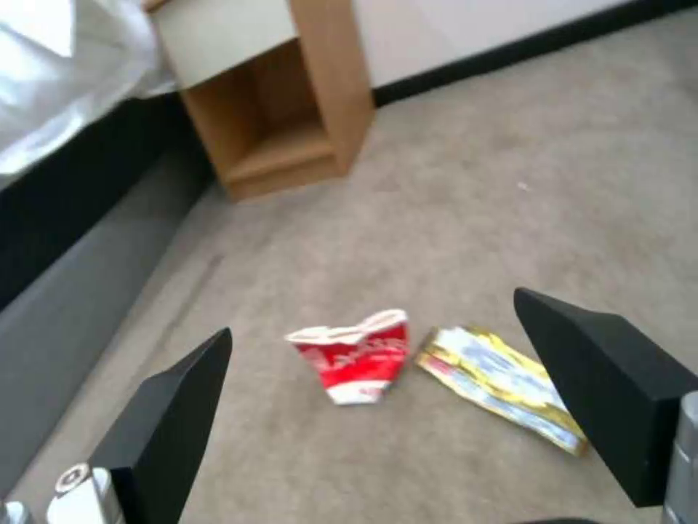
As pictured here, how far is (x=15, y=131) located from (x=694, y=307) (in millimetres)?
998

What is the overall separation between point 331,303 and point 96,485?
52.9 cm

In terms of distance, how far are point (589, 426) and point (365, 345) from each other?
347 mm

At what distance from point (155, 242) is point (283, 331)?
57.4cm

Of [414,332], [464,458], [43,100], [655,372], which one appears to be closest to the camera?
[655,372]

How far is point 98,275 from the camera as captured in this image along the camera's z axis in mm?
795

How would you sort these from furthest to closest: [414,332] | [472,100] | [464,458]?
[472,100], [414,332], [464,458]

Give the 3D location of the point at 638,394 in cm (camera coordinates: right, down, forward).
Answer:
(6.3, 2.2, 7.6)

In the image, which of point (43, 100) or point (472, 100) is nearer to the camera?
point (43, 100)

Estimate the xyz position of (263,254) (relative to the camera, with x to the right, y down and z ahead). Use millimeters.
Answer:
(-188, -3, 789)

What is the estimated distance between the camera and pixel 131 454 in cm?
7.8

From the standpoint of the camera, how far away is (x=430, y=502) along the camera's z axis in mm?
351

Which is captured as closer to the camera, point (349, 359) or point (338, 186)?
point (349, 359)

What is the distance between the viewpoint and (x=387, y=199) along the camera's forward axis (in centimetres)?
73.7

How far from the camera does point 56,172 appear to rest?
71.0 centimetres

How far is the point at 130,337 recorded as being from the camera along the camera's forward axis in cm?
77.7

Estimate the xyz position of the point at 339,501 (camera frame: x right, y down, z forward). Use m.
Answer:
(-0.009, 0.199, 0.385)

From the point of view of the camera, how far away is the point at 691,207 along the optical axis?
0.448 m

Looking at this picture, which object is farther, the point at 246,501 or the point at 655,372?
the point at 246,501

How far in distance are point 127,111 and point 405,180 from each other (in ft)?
2.195

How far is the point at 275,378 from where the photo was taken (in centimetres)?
53.8

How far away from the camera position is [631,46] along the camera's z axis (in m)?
0.750

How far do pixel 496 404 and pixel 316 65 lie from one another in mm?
644
